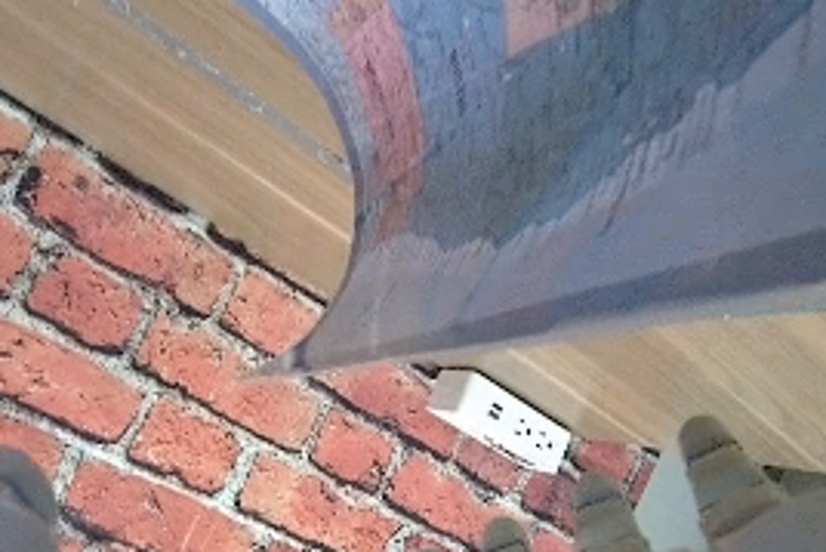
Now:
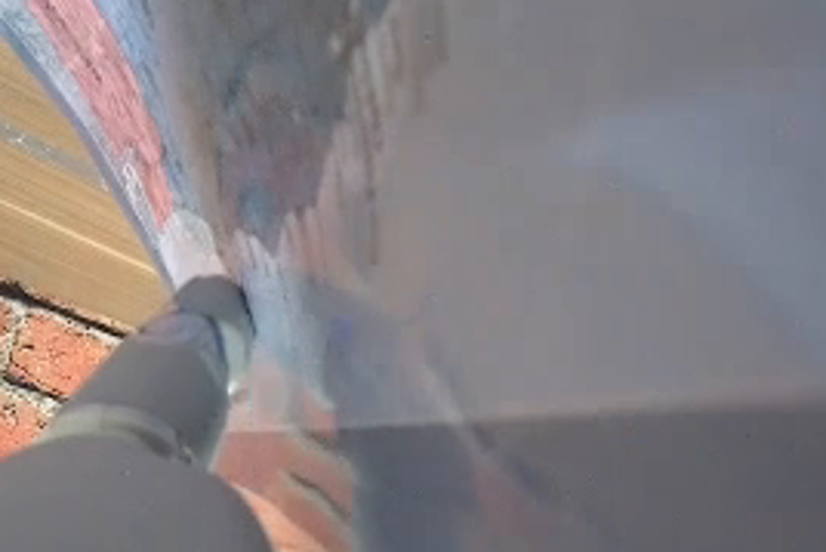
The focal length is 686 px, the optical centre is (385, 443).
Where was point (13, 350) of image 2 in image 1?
[230, 299]
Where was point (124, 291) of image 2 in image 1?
[327, 260]
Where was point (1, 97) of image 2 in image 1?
[249, 68]
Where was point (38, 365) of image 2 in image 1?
[247, 316]
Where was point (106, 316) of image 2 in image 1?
[311, 282]
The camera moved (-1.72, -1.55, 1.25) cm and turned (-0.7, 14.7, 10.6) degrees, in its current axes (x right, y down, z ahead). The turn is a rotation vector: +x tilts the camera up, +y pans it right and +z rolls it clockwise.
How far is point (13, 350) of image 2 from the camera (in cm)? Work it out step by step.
Match in image 1: (230, 299)
Lens distortion: small, but non-square pixels can throw off triangulation
Depth by eye ≈ 57.5 cm
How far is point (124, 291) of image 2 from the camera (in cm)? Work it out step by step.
Match in image 1: (327, 260)
Lens distortion: small, but non-square pixels can throw off triangulation
Depth by eye ≈ 53.5 cm
